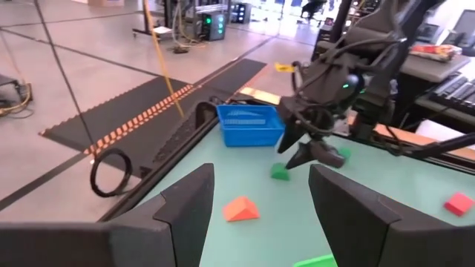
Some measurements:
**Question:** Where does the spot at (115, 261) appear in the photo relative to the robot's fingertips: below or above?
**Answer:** Below

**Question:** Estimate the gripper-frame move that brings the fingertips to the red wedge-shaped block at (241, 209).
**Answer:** 0.7cm left, 19.3cm down and 23.3cm forward

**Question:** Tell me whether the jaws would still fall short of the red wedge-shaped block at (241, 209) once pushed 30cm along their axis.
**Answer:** Nope

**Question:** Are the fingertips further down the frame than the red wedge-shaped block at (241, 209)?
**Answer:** Nope

